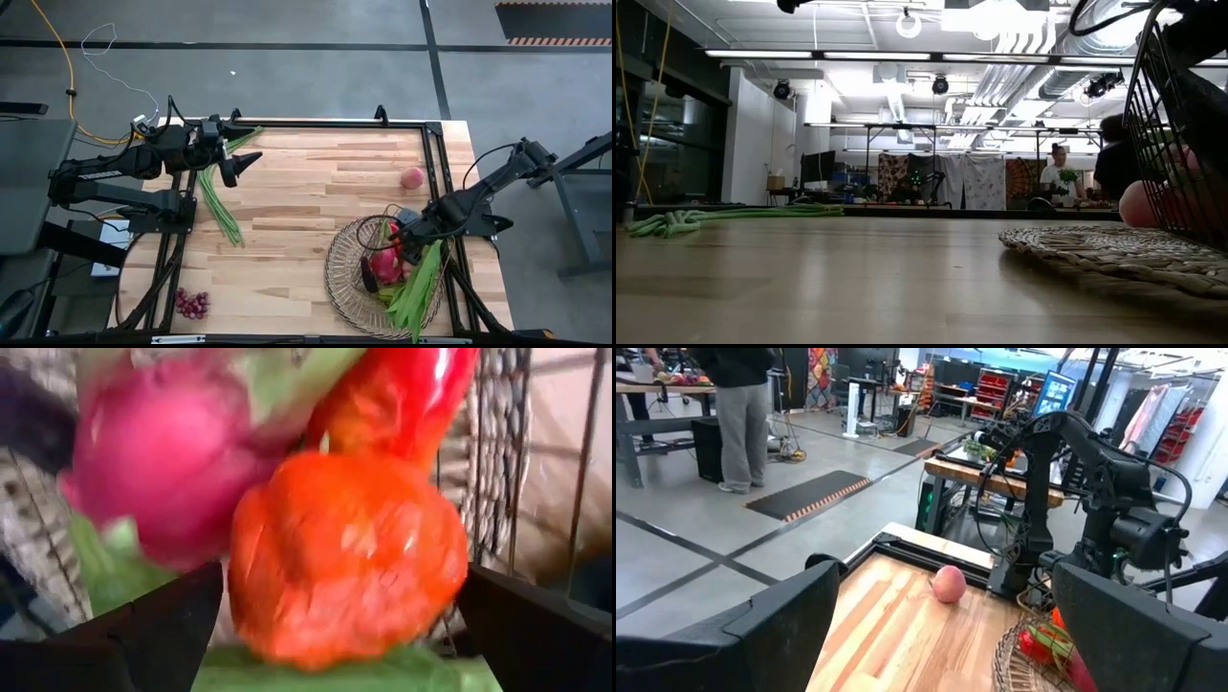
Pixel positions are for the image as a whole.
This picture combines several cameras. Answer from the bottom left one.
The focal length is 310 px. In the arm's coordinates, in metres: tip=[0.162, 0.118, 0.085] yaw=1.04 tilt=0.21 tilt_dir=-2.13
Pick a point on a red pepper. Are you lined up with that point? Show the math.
Red pepper: pixel (406, 396)
Where the gripper would land: (342, 572)
Offset right in the image ~ 0.018 m
Offset up in the image ~ 0.058 m
Image right, in the arm's axes = (cos(yaw), sin(yaw)) = (cos(1.04), sin(1.04)) = (0.506, 0.862)
Image up, in the arm's axes = (-sin(yaw), cos(yaw)) = (-0.862, 0.506)
Move = offset right * image right + offset up * image up = 0.018 * (0.506, 0.862) + 0.058 * (-0.862, 0.506) = (-0.041, 0.045) m
Goal = tip + move = (0.162, 0.118) + (-0.041, 0.045) = (0.121, 0.163) m
Distance to move = sqrt((-0.041)**2 + 0.045**2) = 0.061 m
Lined up (within 0.02 m)? 0.061 >= 0.02, so no
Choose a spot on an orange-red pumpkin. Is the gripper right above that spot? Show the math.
Orange-red pumpkin: pixel (345, 558)
Where the gripper would land: (342, 572)
Offset right in the image ~ 0.004 m
Offset up in the image ~ 0.020 m
Image right, in the arm's axes = (cos(yaw), sin(yaw)) = (cos(1.04), sin(1.04)) = (0.506, 0.862)
Image up, in the arm's axes = (-sin(yaw), cos(yaw)) = (-0.862, 0.506)
Move = offset right * image right + offset up * image up = 0.004 * (0.506, 0.862) + 0.020 * (-0.862, 0.506) = (-0.015, 0.014) m
Goal = tip + move = (0.162, 0.118) + (-0.015, 0.014) = (0.147, 0.132) m
Distance to move = sqrt((-0.015)**2 + 0.014**2) = 0.021 m
Lined up (within 0.02 m)? 0.021 >= 0.02, so no
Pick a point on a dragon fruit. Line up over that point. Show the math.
Dragon fruit: pixel (163, 453)
Where the gripper would land: (342, 572)
Offset right in the image ~ -0.065 m
Offset up in the image ~ 0.040 m
Image right, in the arm's axes = (cos(yaw), sin(yaw)) = (cos(1.04), sin(1.04)) = (0.506, 0.862)
Image up, in the arm's axes = (-sin(yaw), cos(yaw)) = (-0.862, 0.506)
Move = offset right * image right + offset up * image up = -0.065 * (0.506, 0.862) + 0.040 * (-0.862, 0.506) = (-0.067, -0.036) m
Goal = tip + move = (0.162, 0.118) + (-0.067, -0.036) = (0.095, 0.082) m
Distance to move = sqrt((-0.067)**2 + (-0.036)**2) = 0.076 m
Lined up before moving (within 0.02 m)? 0.076 >= 0.02, so no
